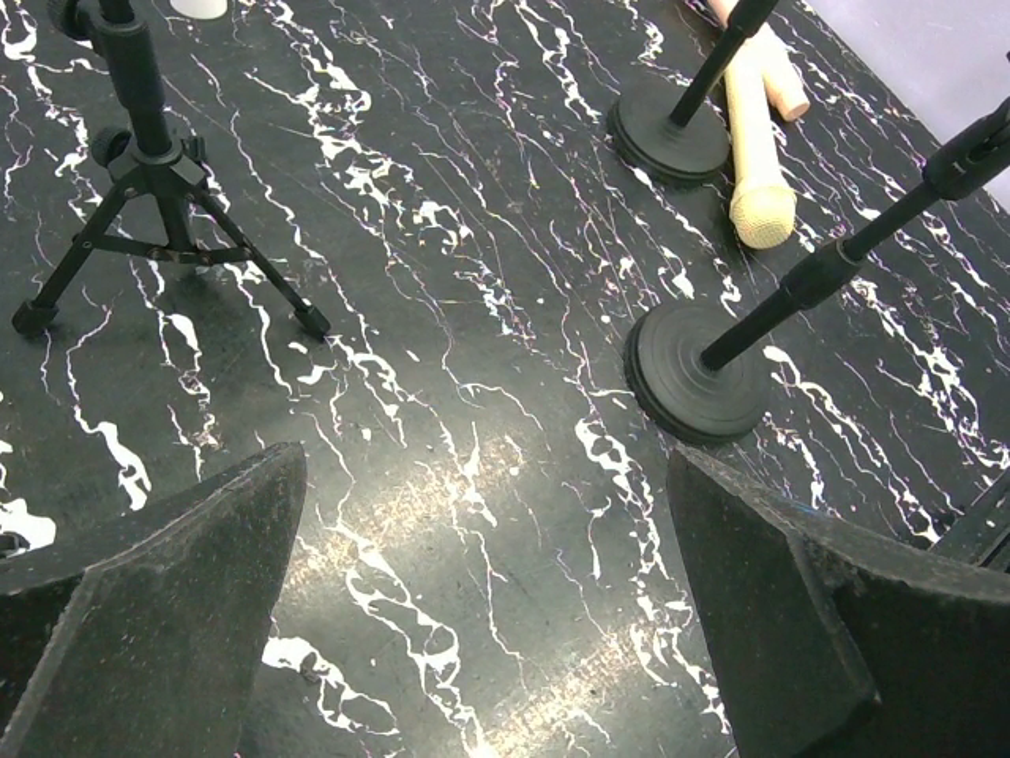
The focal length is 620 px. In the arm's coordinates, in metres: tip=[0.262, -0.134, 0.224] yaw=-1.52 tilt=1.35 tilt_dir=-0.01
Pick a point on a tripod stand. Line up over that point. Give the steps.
Tripod stand: pixel (149, 161)
Where the gripper would land: (385, 589)
Gap right in the image ≈ -0.136 m
Gap up in the image ≈ 0.170 m
Image right, in the arm's axes = (cos(yaw), sin(yaw)) = (cos(-1.52), sin(-1.52)) = (0.051, -0.999)
Image up, in the arm's axes = (-sin(yaw), cos(yaw)) = (0.999, 0.051)
Move = gap right × image right + gap up × image up = -0.136 × (0.051, -0.999) + 0.170 × (0.999, 0.051) = (0.163, 0.145) m
New position = tip + move = (0.262, -0.134) + (0.163, 0.145) = (0.425, 0.011) m
Distance to move = √(0.163² + 0.145²) = 0.218 m
Lined up already (within 0.02 m)? 0.218 ≥ 0.02, so no
